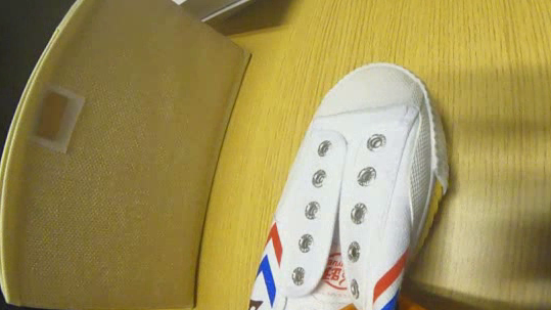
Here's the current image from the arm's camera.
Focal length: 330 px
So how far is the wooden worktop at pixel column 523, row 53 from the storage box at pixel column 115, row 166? about 28.0 cm
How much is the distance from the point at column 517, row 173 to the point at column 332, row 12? about 21.7 cm
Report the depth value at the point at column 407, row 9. about 22.3 cm
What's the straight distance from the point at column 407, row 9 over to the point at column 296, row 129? about 13.7 cm
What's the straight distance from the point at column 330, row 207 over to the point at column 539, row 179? about 11.1 cm
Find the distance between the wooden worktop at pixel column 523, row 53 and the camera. about 15.6 cm
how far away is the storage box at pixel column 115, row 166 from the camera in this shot about 21.7 cm
